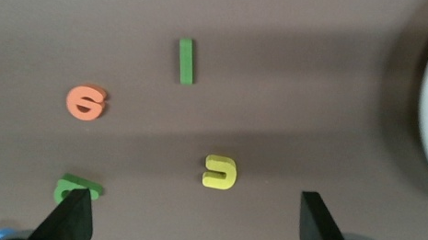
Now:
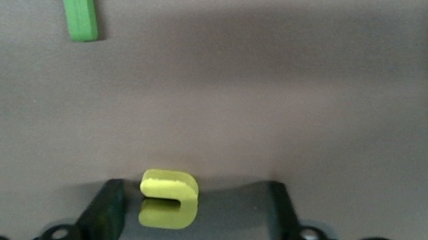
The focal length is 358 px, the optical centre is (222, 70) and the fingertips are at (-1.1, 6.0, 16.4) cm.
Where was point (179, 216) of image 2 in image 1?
[224, 182]
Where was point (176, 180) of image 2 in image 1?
[226, 162]
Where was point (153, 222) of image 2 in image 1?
[210, 184]
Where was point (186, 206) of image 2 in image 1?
[229, 176]
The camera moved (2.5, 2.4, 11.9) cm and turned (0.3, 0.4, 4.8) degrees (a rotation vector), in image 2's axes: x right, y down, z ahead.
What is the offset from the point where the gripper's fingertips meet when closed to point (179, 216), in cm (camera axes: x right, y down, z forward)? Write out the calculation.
In image 1: (224, 182)
Lens distortion: small
With the camera's turn undone = (224, 182) rotated by (-0.3, -0.4, -4.8) degrees = (231, 184)
Shift in x = 231 - 179 = 52 px
Pixels from centre = 231 - 222 = 9 px
Depth = (focal length * move right - pixels from centre * move ahead) / shift = (358 * 2.5 - 9 * 11.9) / 52 = (895 - 107.1) / 52 = 787.9 / 52 = 15.2 cm
Right of the camera = (x - centre x) * depth / focal length = (179 - 222) * 15.2 / 358 = -1.8 cm
Down from the camera = (y - centre y) * depth / focal length = (216 - 70) * 15.2 / 358 = 6.2 cm
From the fingertips = (right, down, depth) - fingertips = (-1.8, 6.2, 15.2) - (-1.1, 6.0, 16.4) = (-0.7, 0.2, -1.2) cm
Between the fingers? yes
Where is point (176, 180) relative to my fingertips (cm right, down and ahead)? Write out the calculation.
In image 1: (226, 162)
Lens distortion: small
With the camera's turn undone = (226, 162) rotated by (-0.3, -0.4, -4.8) degrees = (231, 163)
Shift in x = 231 - 176 = 55 px
Pixels from centre = 231 - 222 = 9 px
Depth = (focal length * move right - pixels from centre * move ahead) / shift = (358 * 2.5 - 9 * 11.9) / 55 = (895 - 107.1) / 55 = 787.9 / 55 = 14.3 cm
Right of the camera = (x - centre x) * depth / focal length = (176 - 222) * 14.3 / 358 = -1.8 cm
Down from the camera = (y - centre y) * depth / focal length = (180 - 70) * 14.3 / 358 = 4.4 cm
From the fingertips = (right, down, depth) - fingertips = (-1.8, 4.4, 14.3) - (-1.1, 6.0, 16.4) = (-0.7, -1.6, -2.1) cm
Between the fingers? maybe
